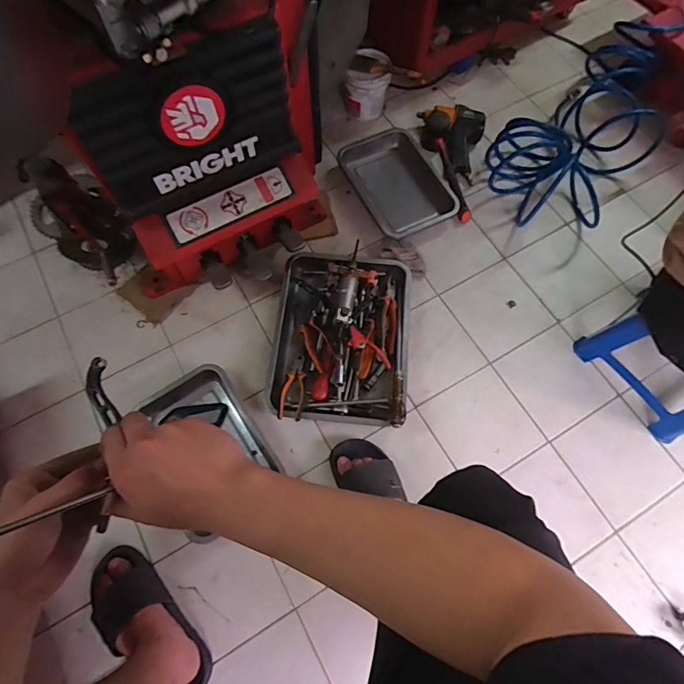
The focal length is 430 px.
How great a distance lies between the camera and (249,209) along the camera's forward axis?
2.704 ft

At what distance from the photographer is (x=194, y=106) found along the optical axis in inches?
25.33

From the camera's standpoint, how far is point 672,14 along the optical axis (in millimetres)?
1172

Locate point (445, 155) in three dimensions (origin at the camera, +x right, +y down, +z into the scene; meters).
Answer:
(0.278, -0.498, 1.153)

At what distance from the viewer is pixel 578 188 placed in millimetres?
1132

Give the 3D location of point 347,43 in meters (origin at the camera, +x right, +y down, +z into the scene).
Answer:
(0.013, -0.691, 0.995)

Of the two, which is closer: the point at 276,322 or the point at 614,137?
the point at 276,322

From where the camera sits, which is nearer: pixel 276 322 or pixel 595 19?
pixel 276 322

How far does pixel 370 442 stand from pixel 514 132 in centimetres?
89.1

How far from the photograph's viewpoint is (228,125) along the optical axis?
2.323 feet

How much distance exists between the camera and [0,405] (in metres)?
0.910

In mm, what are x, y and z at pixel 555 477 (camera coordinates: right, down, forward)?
(440, 279, 889)

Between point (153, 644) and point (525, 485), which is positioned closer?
point (153, 644)

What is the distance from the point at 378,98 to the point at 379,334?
69.3 cm

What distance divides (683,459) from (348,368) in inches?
28.65

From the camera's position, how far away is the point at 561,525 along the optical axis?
85.2 centimetres

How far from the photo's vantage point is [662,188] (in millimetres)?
1180

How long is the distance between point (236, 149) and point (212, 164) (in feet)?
0.166

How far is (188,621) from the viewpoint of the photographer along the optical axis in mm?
798

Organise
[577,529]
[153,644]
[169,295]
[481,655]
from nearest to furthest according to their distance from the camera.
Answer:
[481,655]
[153,644]
[577,529]
[169,295]

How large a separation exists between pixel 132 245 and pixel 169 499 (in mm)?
894

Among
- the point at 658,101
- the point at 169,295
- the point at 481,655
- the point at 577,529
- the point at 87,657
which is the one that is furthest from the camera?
the point at 658,101

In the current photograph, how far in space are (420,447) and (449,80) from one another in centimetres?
111.8
